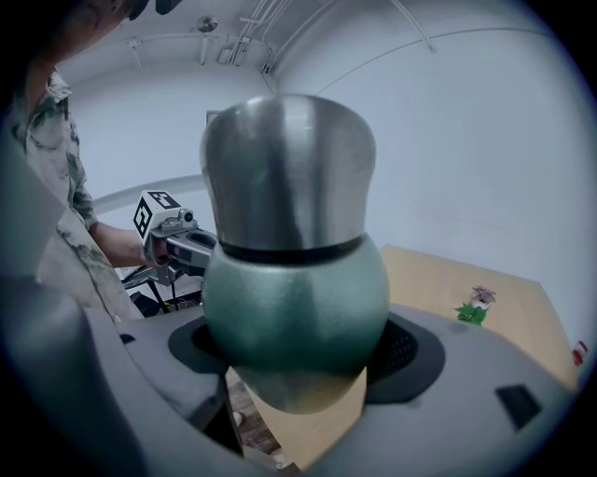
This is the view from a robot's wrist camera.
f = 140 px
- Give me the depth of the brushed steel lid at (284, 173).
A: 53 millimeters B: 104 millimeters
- A
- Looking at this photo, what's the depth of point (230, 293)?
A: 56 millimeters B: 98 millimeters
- A
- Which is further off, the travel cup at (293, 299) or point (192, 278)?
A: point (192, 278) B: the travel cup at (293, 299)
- A
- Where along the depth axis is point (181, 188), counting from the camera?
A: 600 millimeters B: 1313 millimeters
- B
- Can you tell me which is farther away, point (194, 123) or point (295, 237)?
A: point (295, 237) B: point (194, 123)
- B
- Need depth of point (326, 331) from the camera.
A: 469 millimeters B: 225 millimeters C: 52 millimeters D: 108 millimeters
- C
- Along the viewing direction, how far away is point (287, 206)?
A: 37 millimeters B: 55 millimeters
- B
